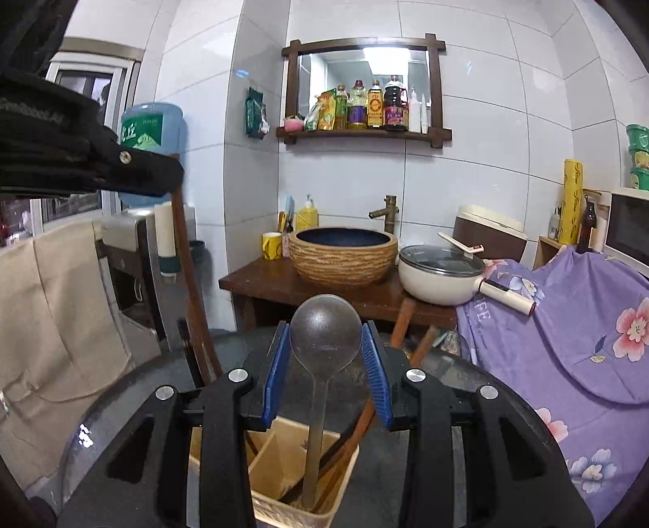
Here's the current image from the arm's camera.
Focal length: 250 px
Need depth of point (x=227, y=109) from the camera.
730 millimeters
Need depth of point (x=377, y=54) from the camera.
847 millimeters
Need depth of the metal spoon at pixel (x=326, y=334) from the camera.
121 millimeters
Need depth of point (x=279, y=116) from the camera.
1066 millimeters
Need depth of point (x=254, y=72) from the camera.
798 millimeters
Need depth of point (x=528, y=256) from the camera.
898 millimeters
